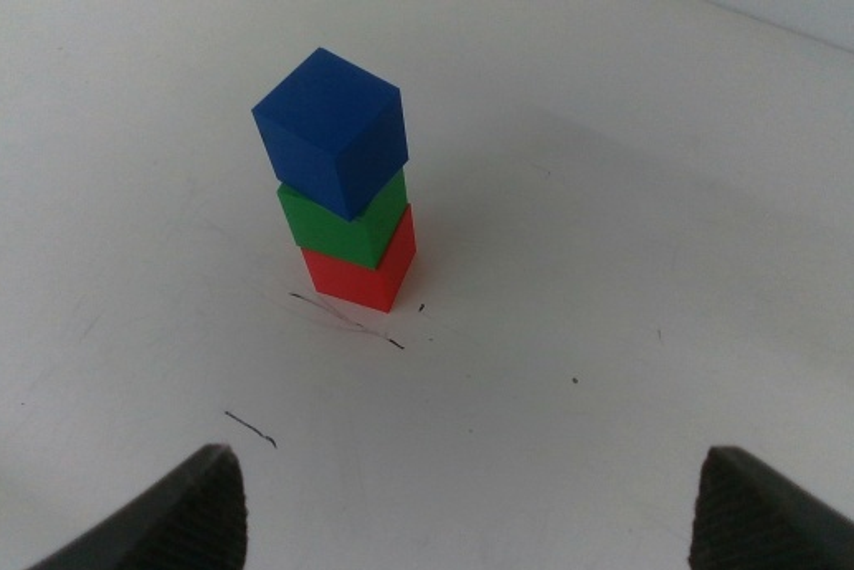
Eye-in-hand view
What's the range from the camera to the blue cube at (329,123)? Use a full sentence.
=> In this image, the depth of the blue cube at (329,123) is roughly 13.5 in.
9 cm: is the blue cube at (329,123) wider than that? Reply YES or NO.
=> NO
